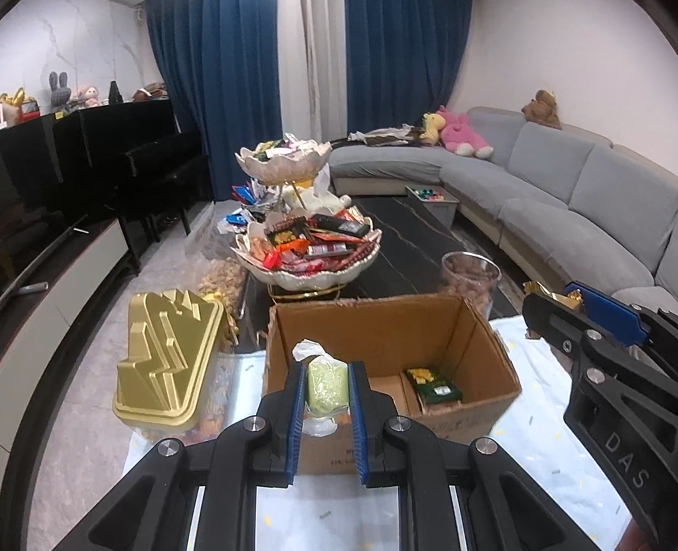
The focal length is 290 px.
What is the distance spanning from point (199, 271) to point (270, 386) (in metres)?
0.321

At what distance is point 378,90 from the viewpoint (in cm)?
221.7

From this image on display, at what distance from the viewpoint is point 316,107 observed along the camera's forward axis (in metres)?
2.172

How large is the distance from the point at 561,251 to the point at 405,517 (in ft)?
3.701

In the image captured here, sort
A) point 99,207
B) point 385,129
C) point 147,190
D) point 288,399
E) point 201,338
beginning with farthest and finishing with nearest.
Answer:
point 385,129, point 147,190, point 99,207, point 201,338, point 288,399

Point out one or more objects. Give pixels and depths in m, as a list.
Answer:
- cardboard box (390,349): 0.364 m

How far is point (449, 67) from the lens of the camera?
2.068m

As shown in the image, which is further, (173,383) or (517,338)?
(517,338)

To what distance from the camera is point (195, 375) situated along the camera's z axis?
28.3cm

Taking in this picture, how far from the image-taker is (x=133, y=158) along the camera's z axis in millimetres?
1161

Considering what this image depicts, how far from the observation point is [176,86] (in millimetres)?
1861

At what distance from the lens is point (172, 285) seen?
1.361 meters

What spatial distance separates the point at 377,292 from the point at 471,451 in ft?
1.726

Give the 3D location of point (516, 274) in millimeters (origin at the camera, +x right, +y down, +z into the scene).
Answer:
(946, -22, 1313)

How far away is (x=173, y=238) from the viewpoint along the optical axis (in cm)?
185.6

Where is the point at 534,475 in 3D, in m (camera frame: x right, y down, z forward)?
(0.269, 0.259, 0.242)

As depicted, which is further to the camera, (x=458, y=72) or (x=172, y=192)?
(x=458, y=72)

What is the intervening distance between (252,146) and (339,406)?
2.565 m
